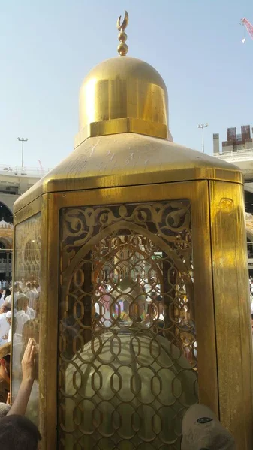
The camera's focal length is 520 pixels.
Work out how far the golden dome at (123, 100) is from the camera's viewpoint. Answer in meters. Digits only. -> 2.82
Tell me the distance from the viewpoint to the dome finial rod at (122, 34). Answer in meters. Digits only. -> 2.98
Work out which of the glass panel at (26, 301) and pixel (210, 205) is closer to the camera. -> pixel (210, 205)
If I'm looking through this camera, how far away is pixel (108, 385)? Answer in meters. Digits only. -> 2.45
How far off is pixel (173, 358) from whoever took this picture? Answer in meters. Digits only. -> 2.44
